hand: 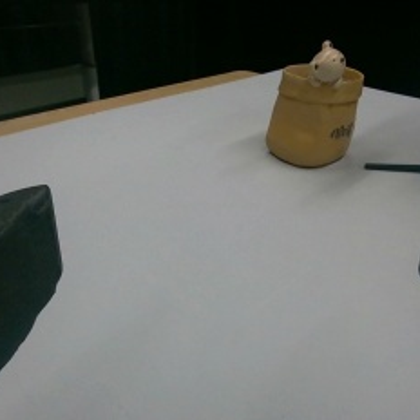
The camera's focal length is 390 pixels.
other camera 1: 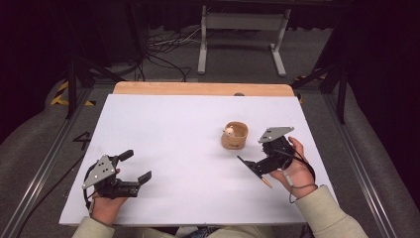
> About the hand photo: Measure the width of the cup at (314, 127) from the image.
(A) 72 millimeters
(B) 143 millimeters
A
